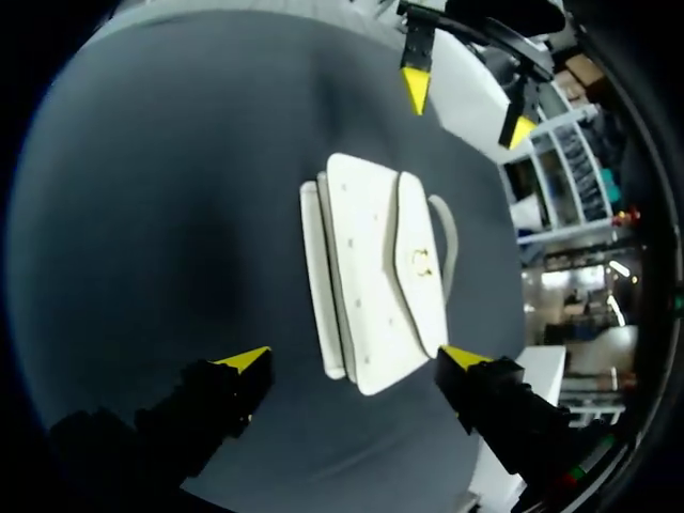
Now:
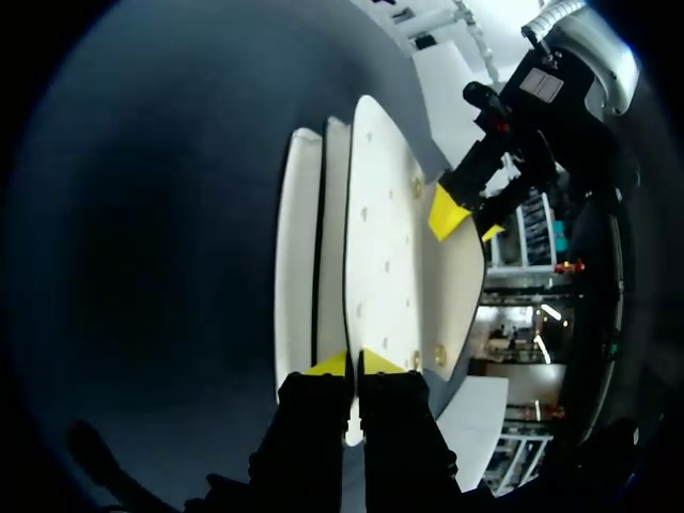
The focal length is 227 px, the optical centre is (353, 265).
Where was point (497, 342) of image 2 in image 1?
[572, 308]
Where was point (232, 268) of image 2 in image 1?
[289, 285]
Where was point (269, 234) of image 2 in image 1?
[308, 259]
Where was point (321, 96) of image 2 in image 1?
[321, 144]
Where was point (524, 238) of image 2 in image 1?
[577, 194]
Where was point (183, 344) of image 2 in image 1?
[264, 333]
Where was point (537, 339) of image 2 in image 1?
[610, 300]
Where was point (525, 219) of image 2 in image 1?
[573, 173]
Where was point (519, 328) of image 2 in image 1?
[593, 290]
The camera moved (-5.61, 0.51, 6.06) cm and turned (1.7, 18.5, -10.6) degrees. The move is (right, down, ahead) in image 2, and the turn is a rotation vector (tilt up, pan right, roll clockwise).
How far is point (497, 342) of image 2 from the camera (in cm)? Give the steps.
Match in image 1: (572, 308)
Lens distortion: too large to triangulate
Depth by eye ≈ 304.5 cm
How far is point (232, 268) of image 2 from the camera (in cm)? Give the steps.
Match in image 1: (289, 285)
Lens distortion: too large to triangulate
Depth by eye ≈ 10.9 cm
